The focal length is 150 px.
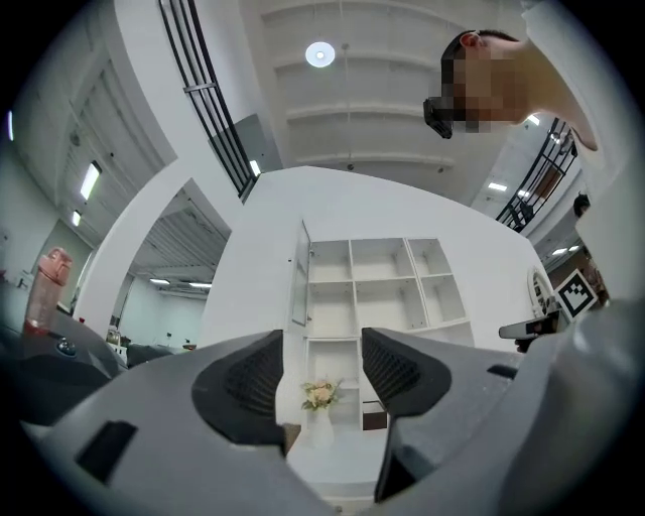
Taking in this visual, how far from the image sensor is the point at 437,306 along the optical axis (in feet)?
3.096

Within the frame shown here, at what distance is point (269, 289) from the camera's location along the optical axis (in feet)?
3.918

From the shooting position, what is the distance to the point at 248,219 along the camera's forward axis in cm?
174.3

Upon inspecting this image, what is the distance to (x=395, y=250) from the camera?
116.4 cm

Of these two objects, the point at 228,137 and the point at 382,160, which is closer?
the point at 228,137

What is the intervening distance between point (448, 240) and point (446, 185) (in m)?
5.211

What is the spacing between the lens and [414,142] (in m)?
3.649

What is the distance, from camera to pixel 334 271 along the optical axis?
1.231m

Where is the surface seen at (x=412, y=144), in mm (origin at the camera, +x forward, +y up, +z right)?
(3722, 3530, 2768)

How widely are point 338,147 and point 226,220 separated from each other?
164.87 inches

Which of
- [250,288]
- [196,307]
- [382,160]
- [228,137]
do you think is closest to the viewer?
[250,288]

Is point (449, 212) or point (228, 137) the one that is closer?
point (449, 212)

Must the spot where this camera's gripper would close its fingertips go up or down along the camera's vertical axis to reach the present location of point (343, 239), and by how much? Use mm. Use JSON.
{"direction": "up", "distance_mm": 182}

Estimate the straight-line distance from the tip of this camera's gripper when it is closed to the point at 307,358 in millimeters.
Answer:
760

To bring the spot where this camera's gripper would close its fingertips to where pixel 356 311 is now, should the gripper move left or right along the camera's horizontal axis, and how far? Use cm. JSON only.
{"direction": "right", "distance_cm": 17.2}

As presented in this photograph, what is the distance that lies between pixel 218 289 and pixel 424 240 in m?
1.833

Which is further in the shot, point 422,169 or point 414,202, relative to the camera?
point 422,169

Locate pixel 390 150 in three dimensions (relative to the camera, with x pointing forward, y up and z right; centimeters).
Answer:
(402.5, 338.4, 210.2)

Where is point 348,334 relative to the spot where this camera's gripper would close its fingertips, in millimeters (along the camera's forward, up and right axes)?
(848, -467, 154)

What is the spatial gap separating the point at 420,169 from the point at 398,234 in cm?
483.9

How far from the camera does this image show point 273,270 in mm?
1290

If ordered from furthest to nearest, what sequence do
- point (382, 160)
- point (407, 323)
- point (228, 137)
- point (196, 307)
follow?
point (382, 160) > point (196, 307) > point (228, 137) > point (407, 323)

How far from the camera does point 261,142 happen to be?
12.941ft

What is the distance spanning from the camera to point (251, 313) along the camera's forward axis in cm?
109.8

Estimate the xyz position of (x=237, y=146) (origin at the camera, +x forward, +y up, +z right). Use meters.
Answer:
(1.886, 1.738, -1.360)

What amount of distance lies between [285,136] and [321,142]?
1.116 m

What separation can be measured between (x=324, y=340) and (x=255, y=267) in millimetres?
932
